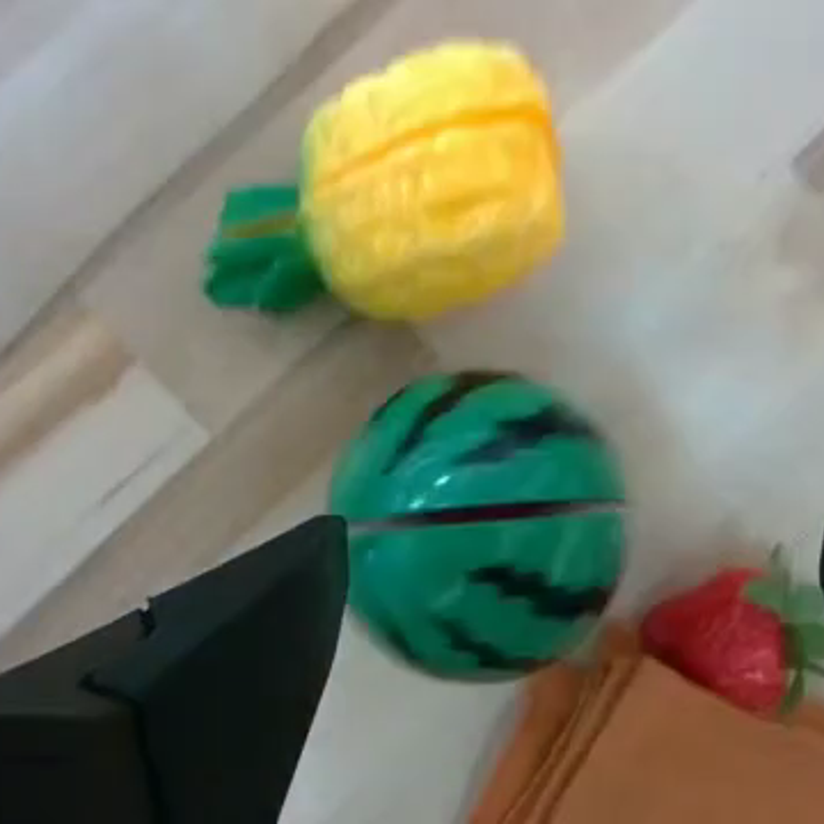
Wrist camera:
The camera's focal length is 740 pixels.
Prompt: If I'm facing the camera, should I look to my left or right of the small strawberry at pixel [740, 632] to find the yellow fruit at pixel [431, 156]?
Response: right

Prompt: Scanning this image left to right, as in English, would you reach the small strawberry at pixel [740, 632] after or before the centre?
Response: after

